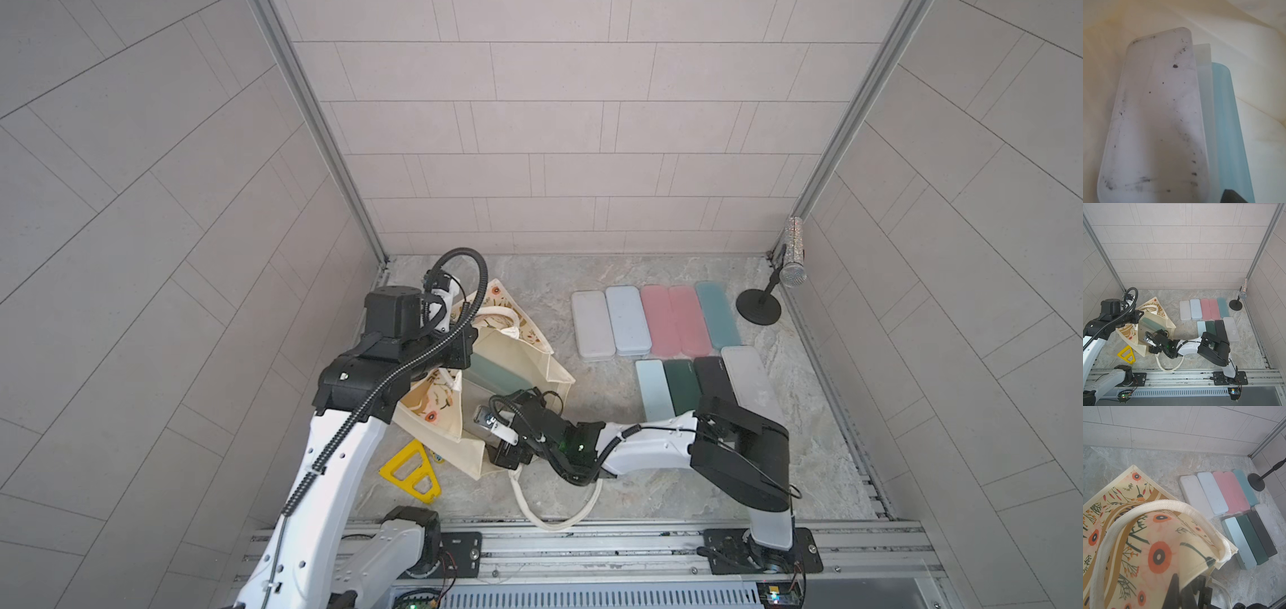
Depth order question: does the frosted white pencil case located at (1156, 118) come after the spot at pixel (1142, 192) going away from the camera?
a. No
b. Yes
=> b. Yes
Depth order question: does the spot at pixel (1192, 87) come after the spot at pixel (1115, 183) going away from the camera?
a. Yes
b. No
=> a. Yes
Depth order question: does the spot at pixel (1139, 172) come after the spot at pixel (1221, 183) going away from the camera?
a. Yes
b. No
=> b. No
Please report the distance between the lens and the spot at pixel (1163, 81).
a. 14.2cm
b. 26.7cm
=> a. 14.2cm
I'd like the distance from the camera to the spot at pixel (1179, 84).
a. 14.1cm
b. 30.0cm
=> a. 14.1cm
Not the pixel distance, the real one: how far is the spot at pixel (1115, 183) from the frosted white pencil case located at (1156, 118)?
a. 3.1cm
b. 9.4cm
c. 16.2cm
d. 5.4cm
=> d. 5.4cm
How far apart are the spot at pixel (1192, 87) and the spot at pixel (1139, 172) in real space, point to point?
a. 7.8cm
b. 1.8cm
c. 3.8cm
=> a. 7.8cm
